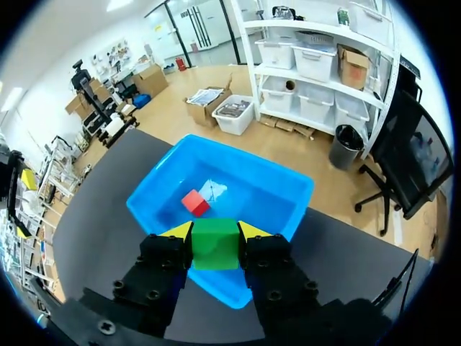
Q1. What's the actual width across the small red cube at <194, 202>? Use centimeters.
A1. Somewhere near 2.8 centimeters.

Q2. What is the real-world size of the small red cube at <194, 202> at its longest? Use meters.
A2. It comes to about 0.040 meters.

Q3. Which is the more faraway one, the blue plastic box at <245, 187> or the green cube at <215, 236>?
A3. My answer is the blue plastic box.

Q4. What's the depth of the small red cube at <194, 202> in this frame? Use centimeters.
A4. Maybe 22.6 centimeters.

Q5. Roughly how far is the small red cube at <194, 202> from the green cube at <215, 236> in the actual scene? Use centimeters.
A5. About 13.7 centimeters, straight-line.

